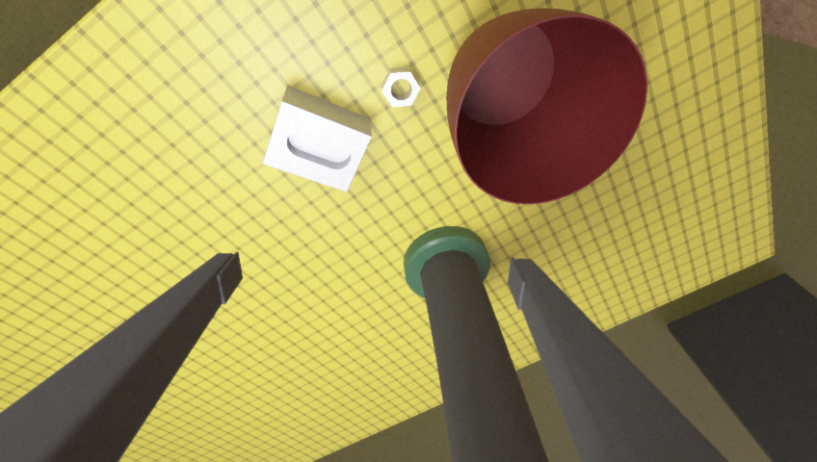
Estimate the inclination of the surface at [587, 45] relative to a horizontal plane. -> 79°
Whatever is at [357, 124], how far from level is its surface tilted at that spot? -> 90°
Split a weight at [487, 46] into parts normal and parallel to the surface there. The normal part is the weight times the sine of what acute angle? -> 3°
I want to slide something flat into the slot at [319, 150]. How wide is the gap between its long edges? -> 0.02 m
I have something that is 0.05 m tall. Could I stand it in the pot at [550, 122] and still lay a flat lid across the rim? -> Yes
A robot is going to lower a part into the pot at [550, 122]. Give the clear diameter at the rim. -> 0.12 m
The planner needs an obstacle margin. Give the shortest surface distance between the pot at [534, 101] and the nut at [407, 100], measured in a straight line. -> 0.02 m
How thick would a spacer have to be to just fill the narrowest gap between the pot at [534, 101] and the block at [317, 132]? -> 0.06 m
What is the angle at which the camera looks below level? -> 53°
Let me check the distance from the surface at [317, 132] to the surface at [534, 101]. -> 0.18 m
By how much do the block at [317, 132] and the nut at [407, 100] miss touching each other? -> 0.02 m
